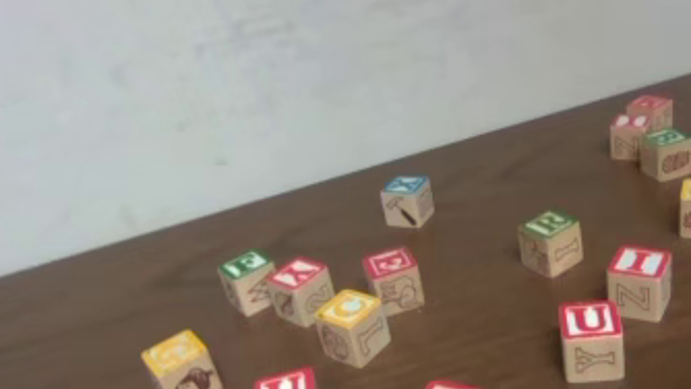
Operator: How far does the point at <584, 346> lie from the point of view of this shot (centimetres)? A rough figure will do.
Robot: ~32 centimetres
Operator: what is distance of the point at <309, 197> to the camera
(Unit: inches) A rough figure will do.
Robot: ~24 inches
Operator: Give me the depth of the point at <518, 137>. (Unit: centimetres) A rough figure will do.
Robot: ~64 centimetres
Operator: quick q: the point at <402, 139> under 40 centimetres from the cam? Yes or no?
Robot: no
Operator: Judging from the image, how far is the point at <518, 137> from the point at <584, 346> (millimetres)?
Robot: ~346 millimetres
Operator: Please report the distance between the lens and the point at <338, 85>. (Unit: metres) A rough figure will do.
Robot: ~0.62 metres
